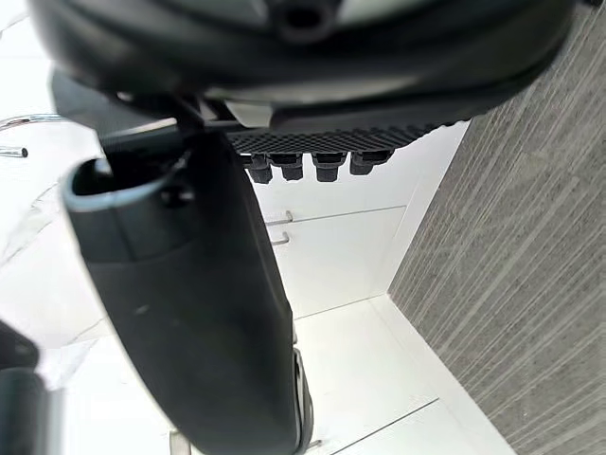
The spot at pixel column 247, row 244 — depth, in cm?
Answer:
6.3cm
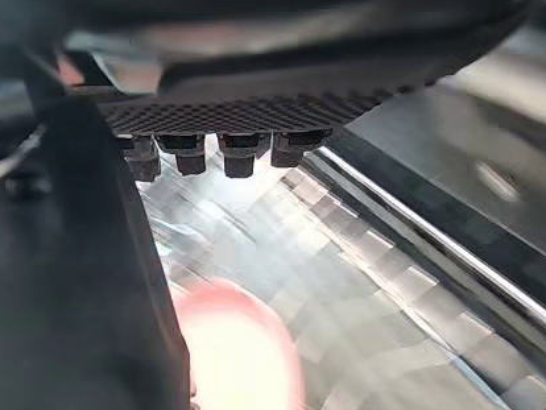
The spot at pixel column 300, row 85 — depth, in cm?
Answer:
5.8cm
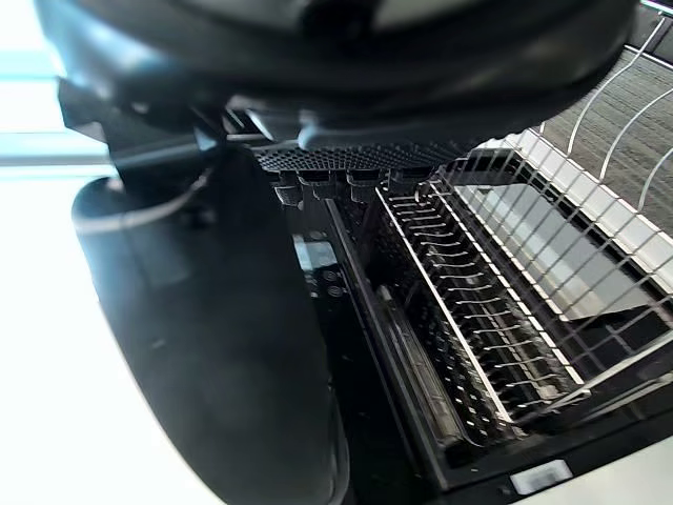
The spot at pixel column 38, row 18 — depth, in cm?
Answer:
4.3cm
